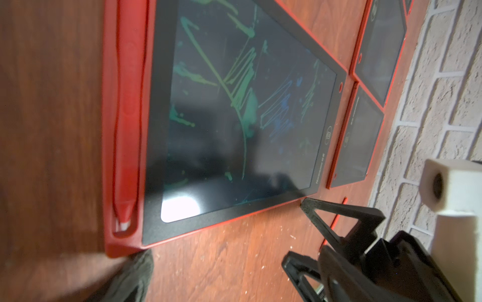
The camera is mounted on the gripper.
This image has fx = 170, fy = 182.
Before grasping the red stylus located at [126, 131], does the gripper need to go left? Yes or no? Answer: Yes.
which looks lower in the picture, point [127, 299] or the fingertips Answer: Point [127, 299].
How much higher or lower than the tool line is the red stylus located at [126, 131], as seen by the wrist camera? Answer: Up: 6 cm.
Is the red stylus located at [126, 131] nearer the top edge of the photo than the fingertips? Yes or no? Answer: Yes.
